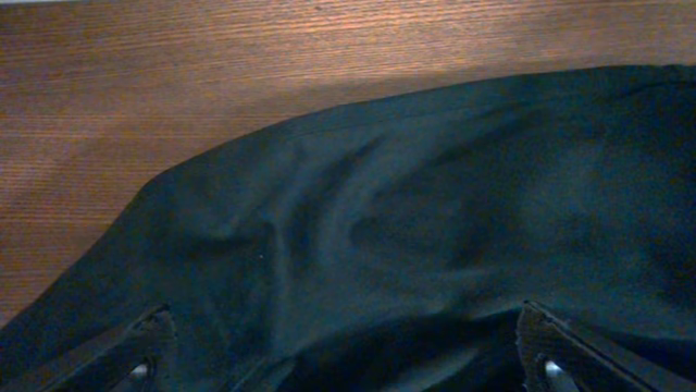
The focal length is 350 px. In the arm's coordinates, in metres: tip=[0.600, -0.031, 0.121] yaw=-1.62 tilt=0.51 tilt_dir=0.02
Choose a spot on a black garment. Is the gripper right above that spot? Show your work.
Black garment: at (344, 246)
Going straight down, the gripper lands at: (354, 261)
Offset right in the image: about -0.006 m
Offset up in the image: about 0.009 m
Image right, in the arm's axes = (cos(yaw), sin(yaw)) = (cos(-1.62), sin(-1.62)) = (-0.049, -0.999)
Image up, in the arm's axes = (-sin(yaw), cos(yaw)) = (0.999, -0.049)
Move = offset right * image right + offset up * image up = -0.006 * (-0.049, -0.999) + 0.009 * (0.999, -0.049) = (0.009, 0.006) m
Target = tip + move = (0.600, -0.031) + (0.009, 0.006) = (0.609, -0.025) m
Length of the move = sqrt(0.009^2 + 0.006^2) = 0.011 m
Lined up (within 0.02 m)? 0.011 < 0.02, so yes
